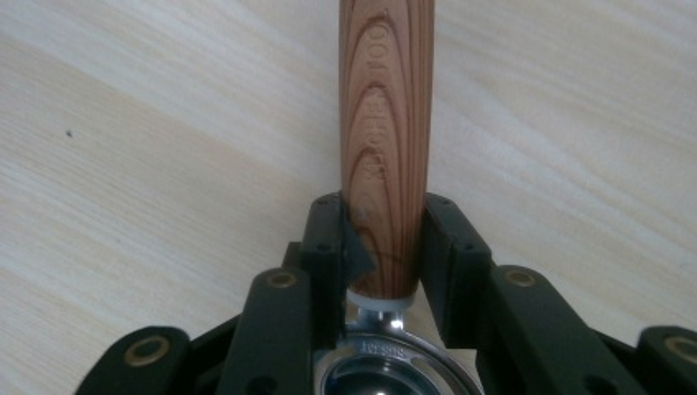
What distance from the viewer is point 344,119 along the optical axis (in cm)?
8.5

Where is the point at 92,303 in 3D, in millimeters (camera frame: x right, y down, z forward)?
(-105, 44, 145)

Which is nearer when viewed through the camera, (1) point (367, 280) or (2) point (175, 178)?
(1) point (367, 280)

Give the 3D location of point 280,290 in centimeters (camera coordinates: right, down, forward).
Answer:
(-1.3, 1.7, 6.7)

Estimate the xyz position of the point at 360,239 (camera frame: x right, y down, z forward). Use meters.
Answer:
(0.003, 0.011, 0.092)

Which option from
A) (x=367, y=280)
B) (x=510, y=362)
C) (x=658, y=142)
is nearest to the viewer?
(x=510, y=362)

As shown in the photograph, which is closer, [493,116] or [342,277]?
[342,277]

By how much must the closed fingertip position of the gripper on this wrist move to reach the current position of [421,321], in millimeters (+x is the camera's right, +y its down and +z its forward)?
(17, 38, 15)

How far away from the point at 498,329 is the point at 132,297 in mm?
141

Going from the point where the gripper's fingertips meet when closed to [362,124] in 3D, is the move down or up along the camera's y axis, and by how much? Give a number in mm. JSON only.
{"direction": "up", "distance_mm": 23}

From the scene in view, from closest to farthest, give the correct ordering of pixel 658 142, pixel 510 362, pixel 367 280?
pixel 510 362
pixel 367 280
pixel 658 142

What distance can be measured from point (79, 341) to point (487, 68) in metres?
0.20

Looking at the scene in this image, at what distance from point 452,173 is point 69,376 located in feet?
0.58

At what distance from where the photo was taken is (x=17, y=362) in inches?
5.85

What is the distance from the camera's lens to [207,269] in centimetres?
14.2

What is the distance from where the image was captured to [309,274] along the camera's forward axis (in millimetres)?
74

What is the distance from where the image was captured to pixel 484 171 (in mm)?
134

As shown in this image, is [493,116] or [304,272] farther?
[493,116]

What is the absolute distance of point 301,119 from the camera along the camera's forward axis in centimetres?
13.6

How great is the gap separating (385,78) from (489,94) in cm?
7.0

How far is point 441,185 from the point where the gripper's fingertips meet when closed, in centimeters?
3.7

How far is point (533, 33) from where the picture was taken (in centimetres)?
13.0

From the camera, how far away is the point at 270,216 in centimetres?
13.9

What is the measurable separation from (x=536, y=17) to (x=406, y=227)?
0.10m

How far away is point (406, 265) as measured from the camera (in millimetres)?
93

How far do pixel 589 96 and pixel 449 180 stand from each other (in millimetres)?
59

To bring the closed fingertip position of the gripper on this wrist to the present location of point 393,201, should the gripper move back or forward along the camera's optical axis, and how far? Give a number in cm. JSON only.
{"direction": "back", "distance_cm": 2.5}
